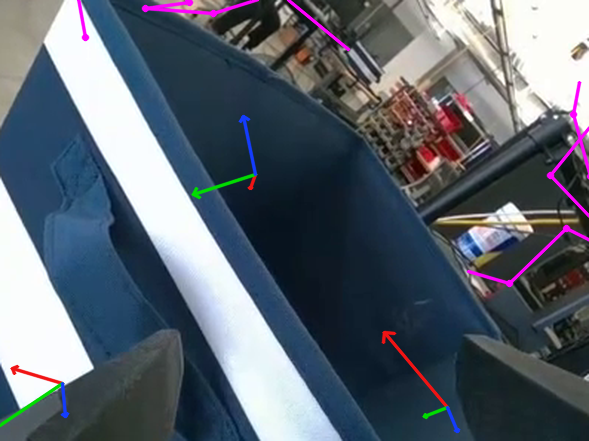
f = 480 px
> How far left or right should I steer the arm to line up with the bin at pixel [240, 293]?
left 0.021 m
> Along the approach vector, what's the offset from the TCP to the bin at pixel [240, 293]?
0.043 m
